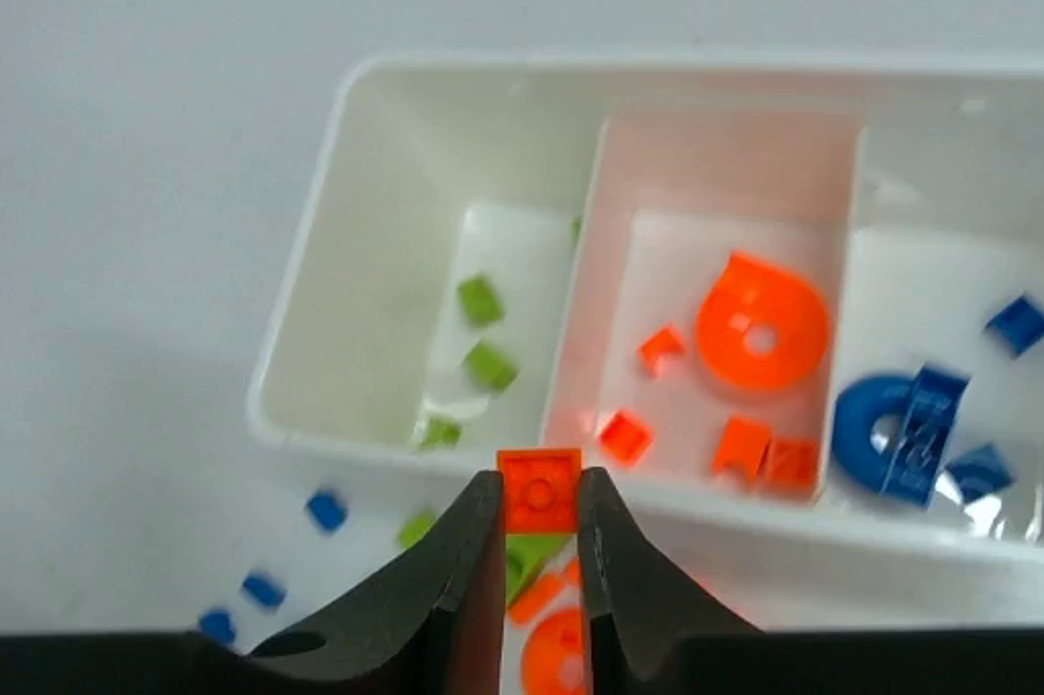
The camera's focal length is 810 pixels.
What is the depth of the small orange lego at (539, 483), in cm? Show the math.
Physical size: about 1.4 cm
Edge pixels: (539, 449), (539, 532)
Apparent size = 532 - 449 = 83 px
Distance from the camera = focal length * physical size / apparent size = 810 * 1.4 / 83 = 13.7 cm
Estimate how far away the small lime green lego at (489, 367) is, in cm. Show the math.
Physical size: about 2.1 cm
Edge pixels: (471, 350), (508, 386)
Apparent size = sqrt((508 - 471)^2 + (386 - 350)^2) = 52 px
Distance from the camera = focal length * physical size / apparent size = 810 * 2.1 / 52 = 32.7 cm
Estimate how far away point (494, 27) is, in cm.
39.1
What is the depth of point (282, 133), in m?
0.41
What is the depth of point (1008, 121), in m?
0.24
